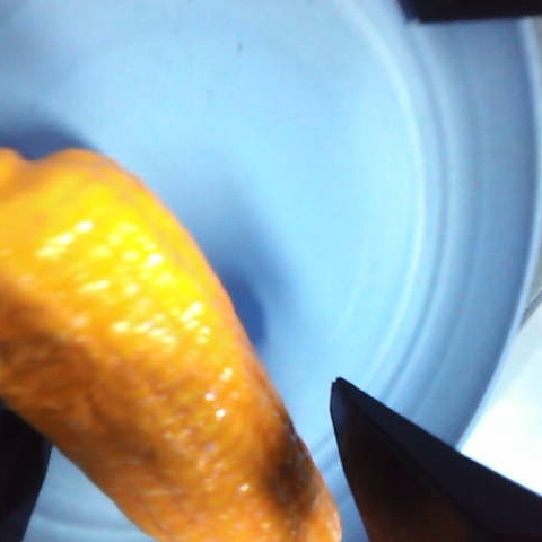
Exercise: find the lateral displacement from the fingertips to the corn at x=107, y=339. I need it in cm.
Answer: Roughly 1.6 centimetres to the left.
